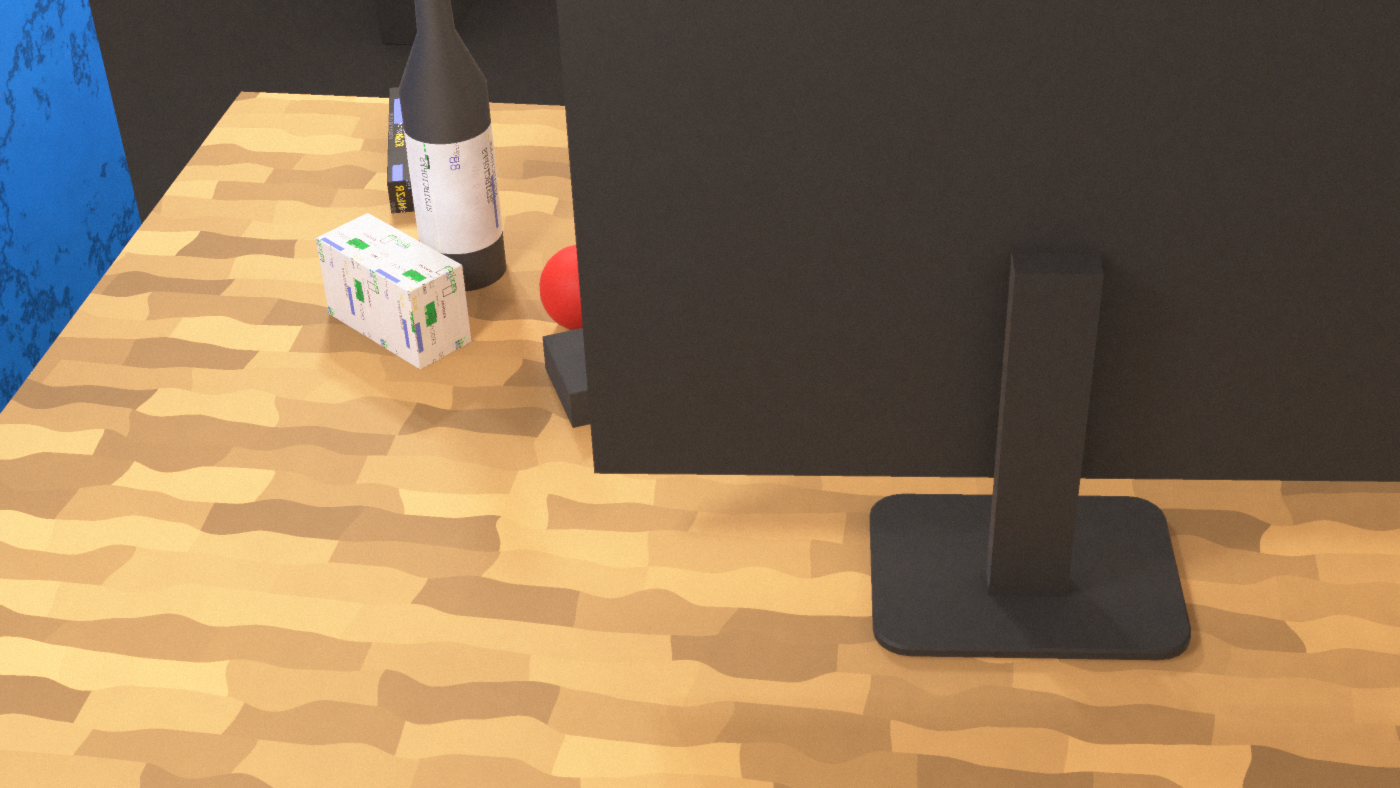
Of the box at pixel (394, 290) and the monitor at pixel (993, 275), the one nearer the lens is the monitor.
The spot at (1310, 749) has a depth from the camera of one hundred twenty-three centimetres.
The estimated distance from the monitor at pixel (993, 275) to the spot at (1076, 445) is thirteen centimetres.
From the viewpoint of this photo, the spot at (1265, 619) is one hundred thirty-three centimetres away.
Measured from the camera, the farther of the spot at (312, 455) and the spot at (702, 363) is the spot at (312, 455).
Measured in 3D, the distance from the spot at (1265, 619) to the box at pixel (394, 290) is seventy-four centimetres.
